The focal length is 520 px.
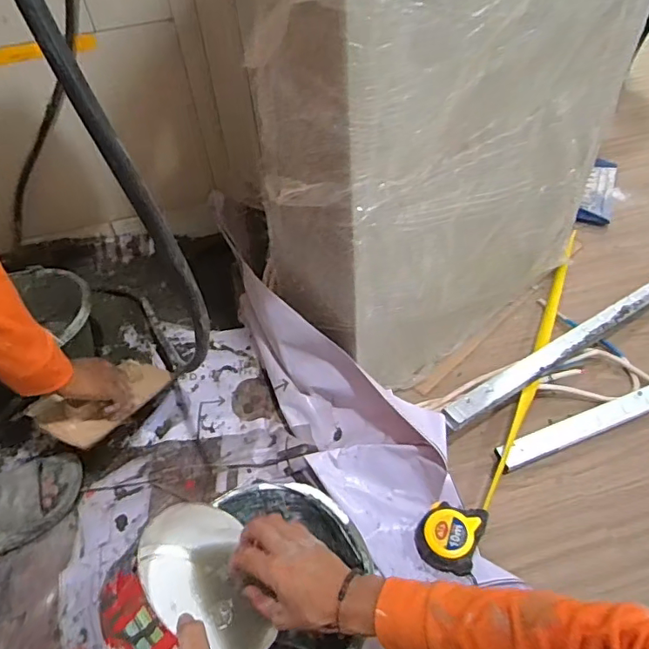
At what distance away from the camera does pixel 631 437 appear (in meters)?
0.867

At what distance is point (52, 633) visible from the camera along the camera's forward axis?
0.712 meters

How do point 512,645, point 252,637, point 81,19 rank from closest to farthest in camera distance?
1. point 512,645
2. point 252,637
3. point 81,19

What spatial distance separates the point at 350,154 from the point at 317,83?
0.258 feet

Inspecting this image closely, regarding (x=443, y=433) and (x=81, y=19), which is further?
(x=81, y=19)

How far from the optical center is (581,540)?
765 millimetres

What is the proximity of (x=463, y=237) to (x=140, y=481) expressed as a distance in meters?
0.663

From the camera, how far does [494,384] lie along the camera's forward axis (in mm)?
864

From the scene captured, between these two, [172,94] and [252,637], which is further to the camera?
[172,94]

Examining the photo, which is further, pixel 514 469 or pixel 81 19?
pixel 81 19

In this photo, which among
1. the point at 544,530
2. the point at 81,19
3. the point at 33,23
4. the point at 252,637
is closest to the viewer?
the point at 33,23

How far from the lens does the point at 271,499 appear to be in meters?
0.685

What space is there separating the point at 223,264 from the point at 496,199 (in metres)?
0.744

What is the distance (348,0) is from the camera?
1.532 feet

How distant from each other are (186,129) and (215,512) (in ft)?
2.828

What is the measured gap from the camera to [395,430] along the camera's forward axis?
796 mm

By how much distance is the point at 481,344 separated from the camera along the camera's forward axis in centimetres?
105.9

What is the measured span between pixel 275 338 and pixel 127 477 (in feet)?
1.133

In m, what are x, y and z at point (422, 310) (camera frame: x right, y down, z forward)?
(0.161, -0.023, 0.856)

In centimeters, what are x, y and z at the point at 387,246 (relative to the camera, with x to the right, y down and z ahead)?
(8.4, -10.4, 69.5)

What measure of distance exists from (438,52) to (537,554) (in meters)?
0.673

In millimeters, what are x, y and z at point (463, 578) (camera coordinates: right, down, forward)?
(194, 354, 714)

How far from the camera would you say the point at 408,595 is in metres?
0.462
